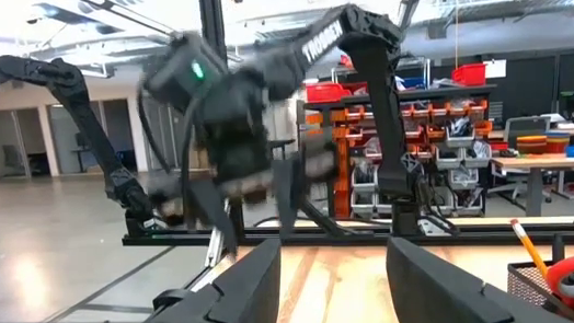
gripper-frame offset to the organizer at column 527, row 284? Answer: 19.6 cm right, 13.3 cm down and 16.9 cm forward
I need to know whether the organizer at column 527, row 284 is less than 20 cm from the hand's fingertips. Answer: No
